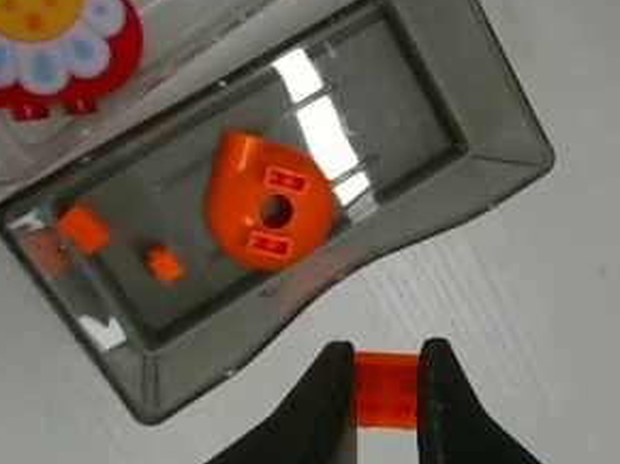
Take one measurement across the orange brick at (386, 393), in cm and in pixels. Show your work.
True size: about 1.3 cm
Edges: (386, 353), (386, 428)
Apparent size = 428 - 353 = 75 px
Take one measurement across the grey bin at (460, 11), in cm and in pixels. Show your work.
True size: about 8.5 cm
Edges: (220, 83), (336, 280)
Apparent size = sqrt((336 - 220)^2 + (280 - 83)^2) = 229 px
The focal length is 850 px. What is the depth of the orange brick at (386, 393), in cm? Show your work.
Depth = focal length * true size / apparent size = 850 * 1.3 / 75 = 14.7 cm
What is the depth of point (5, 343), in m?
0.301
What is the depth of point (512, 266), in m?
0.359
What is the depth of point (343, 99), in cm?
32.5
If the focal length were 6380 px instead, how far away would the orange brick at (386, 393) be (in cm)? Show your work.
Depth = focal length * true size / apparent size = 6380 * 1.3 / 75 = 110.6 cm
